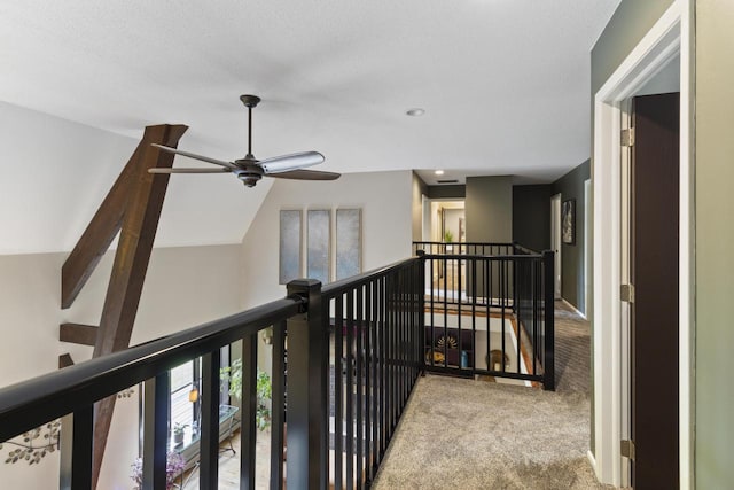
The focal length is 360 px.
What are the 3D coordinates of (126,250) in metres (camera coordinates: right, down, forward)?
(-2.26, 0.05, 3.35)

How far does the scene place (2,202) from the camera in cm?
325

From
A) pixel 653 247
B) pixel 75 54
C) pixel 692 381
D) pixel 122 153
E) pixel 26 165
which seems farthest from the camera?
pixel 122 153

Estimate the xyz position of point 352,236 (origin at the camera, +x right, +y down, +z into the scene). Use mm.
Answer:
(-255, -143, 6324)

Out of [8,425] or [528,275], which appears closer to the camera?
[8,425]

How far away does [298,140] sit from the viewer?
4.13 meters

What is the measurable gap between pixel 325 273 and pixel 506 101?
4.36 meters

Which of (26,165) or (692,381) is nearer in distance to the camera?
(692,381)

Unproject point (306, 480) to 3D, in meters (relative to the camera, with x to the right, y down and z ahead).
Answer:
(-0.17, 0.65, 0.99)

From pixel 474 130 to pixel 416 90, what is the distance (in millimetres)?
1287

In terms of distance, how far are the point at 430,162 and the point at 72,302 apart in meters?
5.02

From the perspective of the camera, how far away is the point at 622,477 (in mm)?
1638

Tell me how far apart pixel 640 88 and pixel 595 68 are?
21.7 inches

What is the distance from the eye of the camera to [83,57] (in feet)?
7.27

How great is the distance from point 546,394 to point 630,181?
1692mm

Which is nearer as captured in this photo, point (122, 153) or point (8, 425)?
point (8, 425)

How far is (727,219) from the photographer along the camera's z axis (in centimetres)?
85

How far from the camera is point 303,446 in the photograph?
3.26 feet

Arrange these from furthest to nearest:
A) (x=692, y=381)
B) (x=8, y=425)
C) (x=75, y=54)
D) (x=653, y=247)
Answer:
(x=75, y=54), (x=653, y=247), (x=692, y=381), (x=8, y=425)

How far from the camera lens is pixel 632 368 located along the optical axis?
160 centimetres

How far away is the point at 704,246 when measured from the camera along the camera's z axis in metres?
0.94

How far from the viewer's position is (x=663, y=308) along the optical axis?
155 cm

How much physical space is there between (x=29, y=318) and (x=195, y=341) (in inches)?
185
